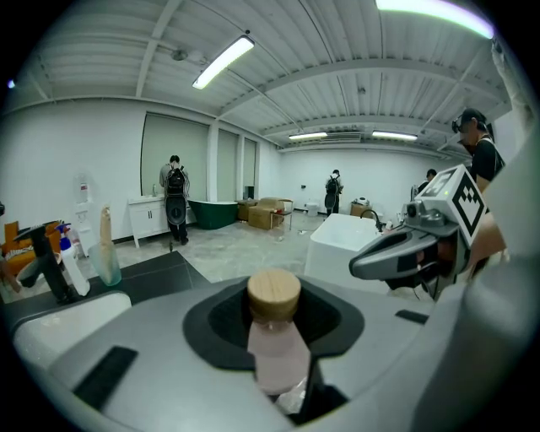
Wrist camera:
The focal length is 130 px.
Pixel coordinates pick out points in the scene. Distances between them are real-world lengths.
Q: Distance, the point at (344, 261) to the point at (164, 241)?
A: 258 centimeters.
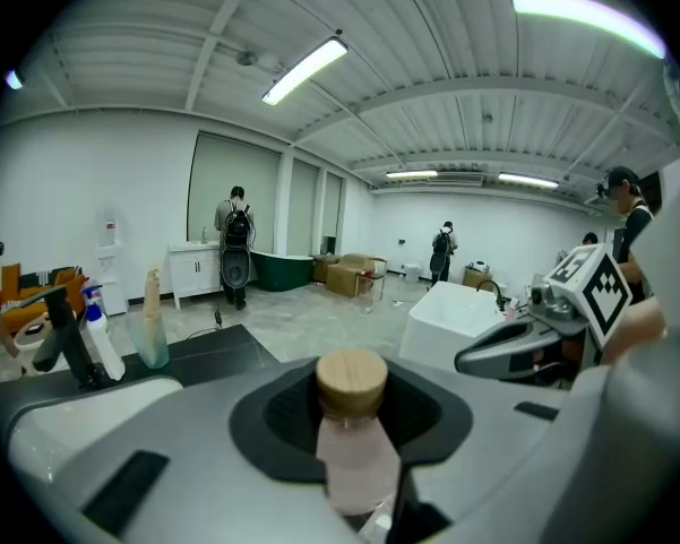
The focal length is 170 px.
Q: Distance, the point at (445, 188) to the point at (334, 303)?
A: 362 centimeters.
